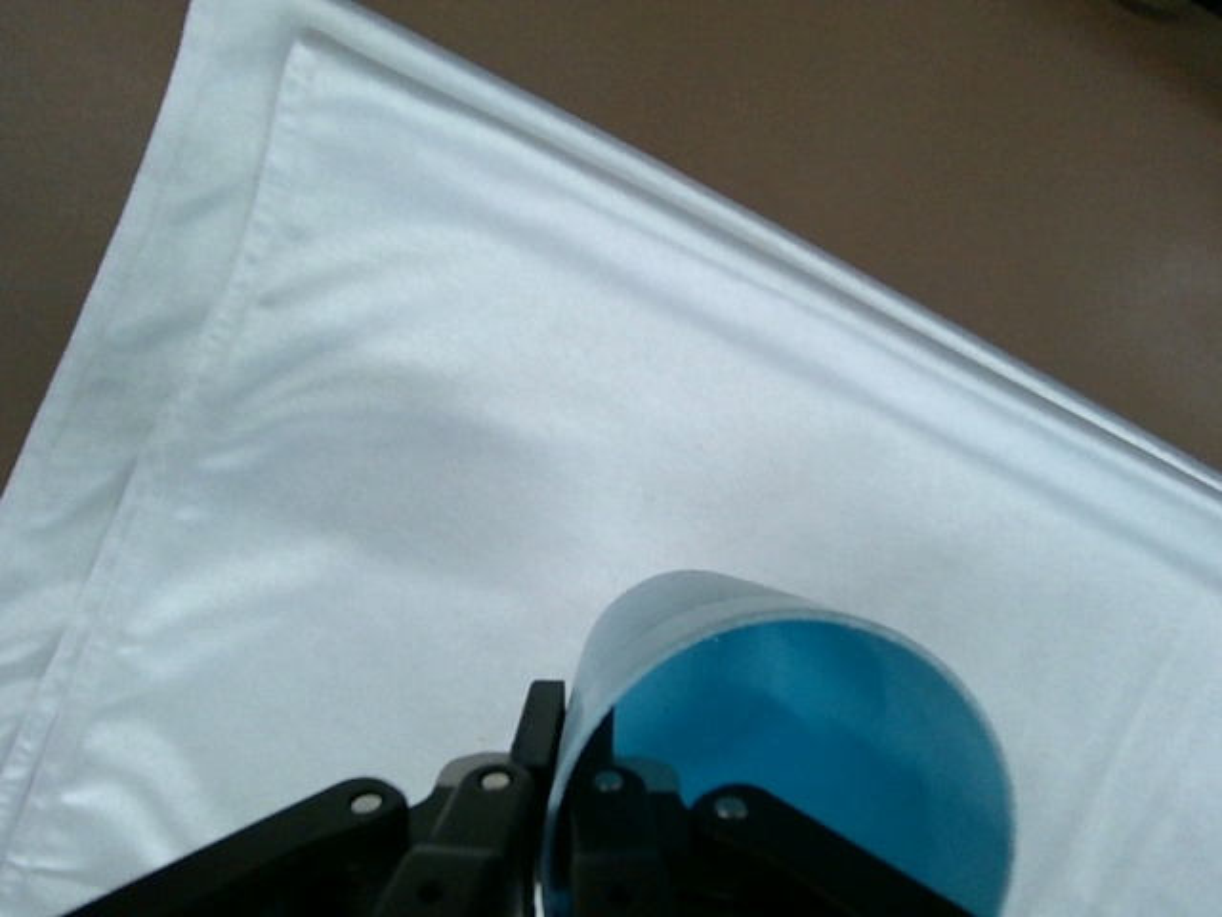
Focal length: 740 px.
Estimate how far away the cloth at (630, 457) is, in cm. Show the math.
Real size ≈ 48.1 cm
Edge pixels: (21, 457), (1182, 457)
Apparent size = 1182 - 21 = 1161 px
Depth = focal length · real size / apparent size = 740 · 48.1 / 1161 = 30.7 cm
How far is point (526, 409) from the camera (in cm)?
29.7
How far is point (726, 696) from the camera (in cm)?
19.6
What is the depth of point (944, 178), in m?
0.298
